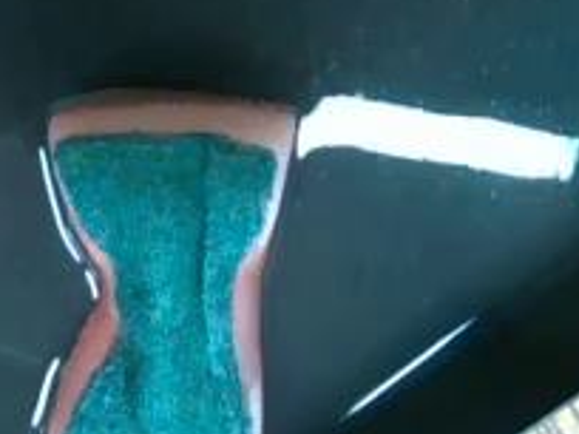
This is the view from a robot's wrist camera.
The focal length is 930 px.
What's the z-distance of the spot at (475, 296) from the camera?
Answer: 23.8cm.
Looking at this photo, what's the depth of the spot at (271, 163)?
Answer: 19.1cm.
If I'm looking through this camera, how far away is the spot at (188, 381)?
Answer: 20.4cm.
